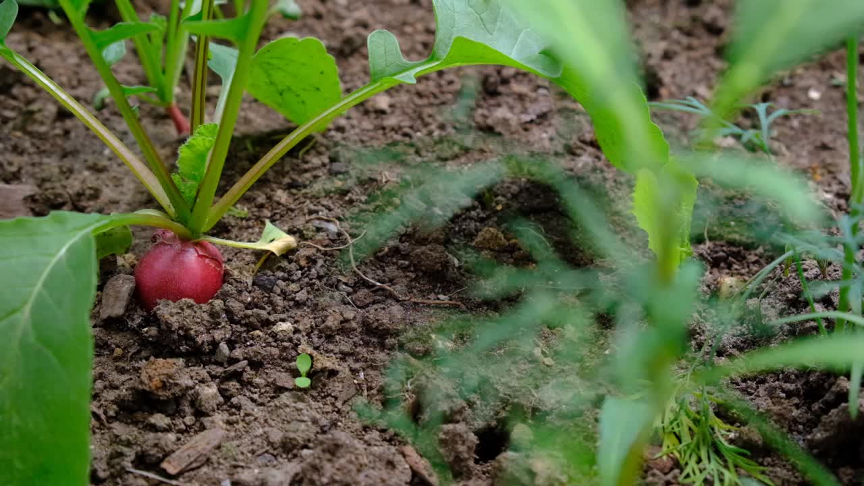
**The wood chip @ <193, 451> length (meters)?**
0.020 m

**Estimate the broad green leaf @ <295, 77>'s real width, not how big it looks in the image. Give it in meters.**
0.033 m

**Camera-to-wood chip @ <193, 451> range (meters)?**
0.316 m

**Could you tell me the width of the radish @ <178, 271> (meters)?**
0.028 m

